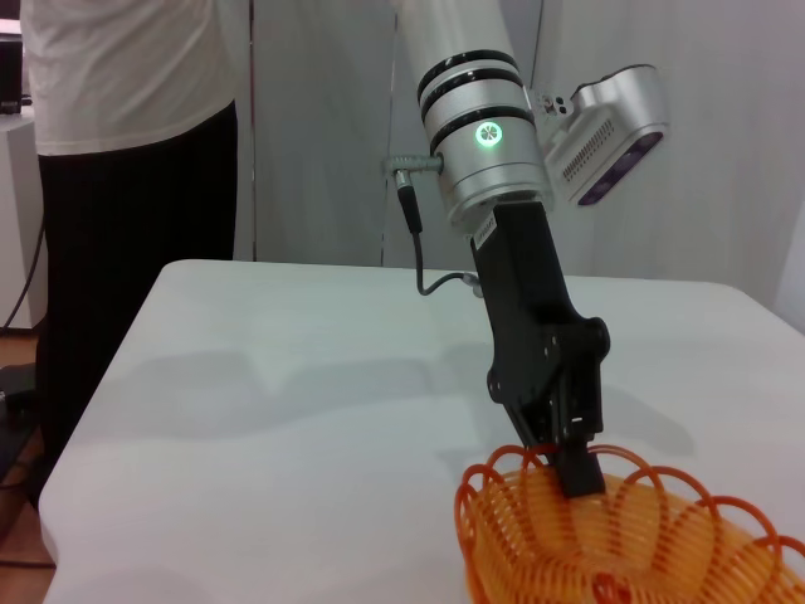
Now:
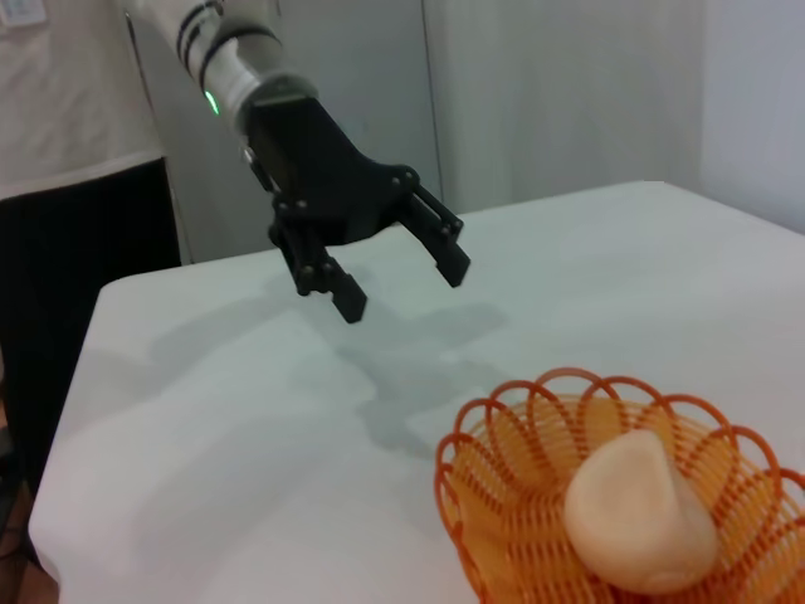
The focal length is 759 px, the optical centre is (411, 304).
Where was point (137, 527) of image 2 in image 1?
[143, 526]
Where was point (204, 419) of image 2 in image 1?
[232, 428]
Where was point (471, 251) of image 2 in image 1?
hidden
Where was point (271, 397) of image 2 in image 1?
[301, 421]
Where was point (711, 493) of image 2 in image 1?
out of view
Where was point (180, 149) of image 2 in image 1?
[271, 139]
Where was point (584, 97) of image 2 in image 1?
[678, 185]
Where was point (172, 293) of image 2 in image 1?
[231, 288]
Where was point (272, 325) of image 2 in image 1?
[319, 345]
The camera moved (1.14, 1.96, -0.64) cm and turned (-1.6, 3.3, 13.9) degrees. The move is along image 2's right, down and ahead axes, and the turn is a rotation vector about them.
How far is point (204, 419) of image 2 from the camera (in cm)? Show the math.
Same point in image 1: (232, 428)
Lens distortion: small
With the camera's turn undone = (232, 428) rotated by (1.6, -3.3, -13.9) degrees = (220, 453)
Parallax in y = 453 - 419 = 34 px
Pixels from centre = 453 - 304 = 149 px
Depth = (focal length * move down - pixels from centre * move ahead) / parallax = (759 * 1.96 - 149 * (-0.64)) / 34 = (1487.64 - (-95.36)) / 34 = 1583 / 34 = 46.6 cm
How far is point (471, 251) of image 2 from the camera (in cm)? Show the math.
Same point in image 1: hidden, so can't triangulate
Estimated depth ≈ 71.0 cm
